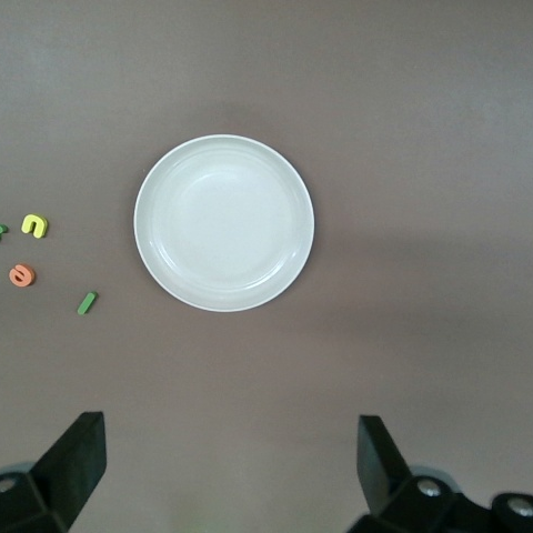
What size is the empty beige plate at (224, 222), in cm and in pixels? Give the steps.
Actual span ≈ 19.9 cm
Edge pixels: (133, 223), (314, 223)
Span in the image = 314 − 133 = 181 px
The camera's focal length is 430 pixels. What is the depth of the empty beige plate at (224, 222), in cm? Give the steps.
Depth = focal length × actual span / span in the image = 430 × 19.9 / 181 = 47.3 cm
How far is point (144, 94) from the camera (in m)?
0.46
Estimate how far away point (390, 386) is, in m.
0.56
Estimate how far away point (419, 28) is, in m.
0.45
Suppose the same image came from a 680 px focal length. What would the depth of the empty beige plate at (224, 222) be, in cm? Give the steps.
Depth = focal length × actual span / span in the image = 680 × 19.9 / 181 = 74.8 cm
